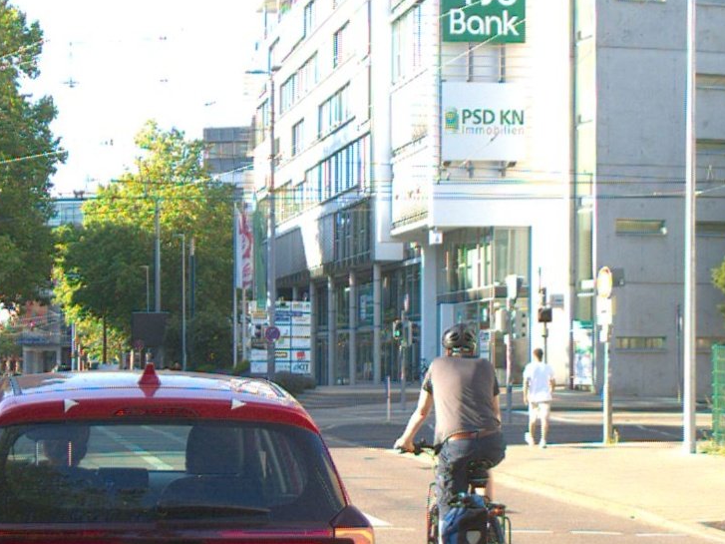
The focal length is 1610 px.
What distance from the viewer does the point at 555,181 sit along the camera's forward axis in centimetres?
6890

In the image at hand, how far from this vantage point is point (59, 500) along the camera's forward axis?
5.08m

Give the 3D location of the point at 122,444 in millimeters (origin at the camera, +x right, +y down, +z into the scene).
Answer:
(-767, 526, 5096)

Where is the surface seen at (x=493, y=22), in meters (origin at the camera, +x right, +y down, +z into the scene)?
(5.32, -9.79, 68.30)

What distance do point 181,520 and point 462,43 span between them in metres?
64.2

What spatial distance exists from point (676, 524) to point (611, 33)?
160 feet

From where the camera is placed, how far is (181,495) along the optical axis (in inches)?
201

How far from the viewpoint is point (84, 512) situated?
5027mm

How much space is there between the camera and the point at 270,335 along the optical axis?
60194 millimetres

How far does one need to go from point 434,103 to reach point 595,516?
51078mm

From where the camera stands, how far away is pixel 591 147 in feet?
210

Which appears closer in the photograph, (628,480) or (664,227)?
(628,480)

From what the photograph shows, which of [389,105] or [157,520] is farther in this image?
[389,105]

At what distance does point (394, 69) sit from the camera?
251 feet

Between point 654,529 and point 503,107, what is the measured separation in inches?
2066

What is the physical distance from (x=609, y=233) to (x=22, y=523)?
60.0 metres

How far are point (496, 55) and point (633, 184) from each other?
849cm

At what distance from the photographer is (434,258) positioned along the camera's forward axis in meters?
76.8

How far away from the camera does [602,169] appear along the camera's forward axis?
2519 inches

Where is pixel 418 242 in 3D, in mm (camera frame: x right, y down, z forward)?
(2593, -1342, 76975)

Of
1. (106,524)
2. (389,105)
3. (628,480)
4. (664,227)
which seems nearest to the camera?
(106,524)

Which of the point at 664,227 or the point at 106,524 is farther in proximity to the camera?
the point at 664,227

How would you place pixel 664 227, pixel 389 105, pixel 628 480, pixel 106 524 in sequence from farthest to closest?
pixel 389 105 → pixel 664 227 → pixel 628 480 → pixel 106 524
